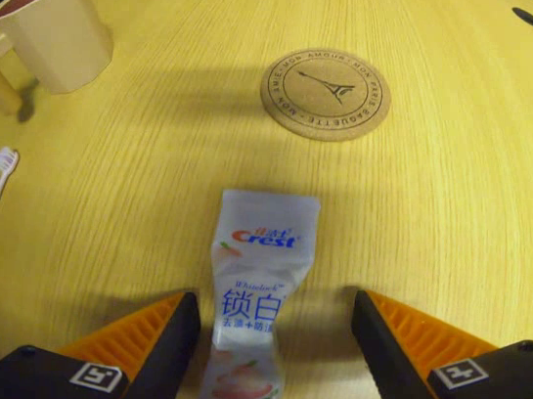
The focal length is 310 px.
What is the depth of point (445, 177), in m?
0.18
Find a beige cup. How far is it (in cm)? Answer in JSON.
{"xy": [55, 30], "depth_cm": 16.7}
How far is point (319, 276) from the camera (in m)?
0.15
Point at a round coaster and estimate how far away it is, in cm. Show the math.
Location: (326, 94)
Opposite edges: (265, 80), (387, 110)
Size in the image = sqrt((387 - 265)^2 + (110 - 80)^2) = 126 px
Actual size ≈ 9.0 cm
Depth = focal length * actual size / size in the image = 310 * 9.0 / 126 = 22.1 cm
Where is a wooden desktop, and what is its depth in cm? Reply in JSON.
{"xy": [485, 199], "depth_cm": 17.2}
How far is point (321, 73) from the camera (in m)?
0.22
